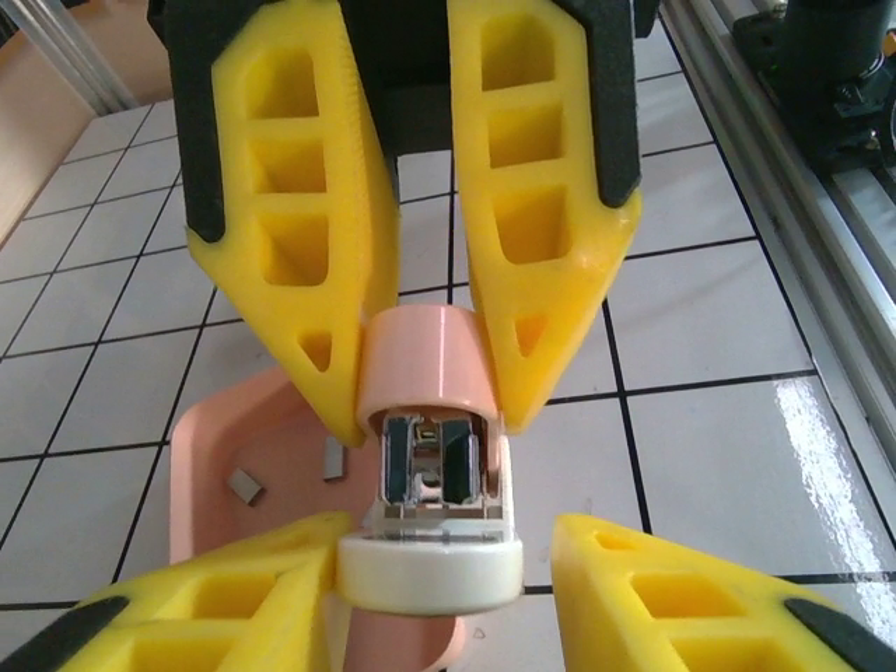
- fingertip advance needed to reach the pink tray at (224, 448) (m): 0.21
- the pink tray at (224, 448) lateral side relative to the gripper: left
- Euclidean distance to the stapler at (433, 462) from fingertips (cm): 2
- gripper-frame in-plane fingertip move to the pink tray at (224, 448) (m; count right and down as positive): [-0.14, 0.14]
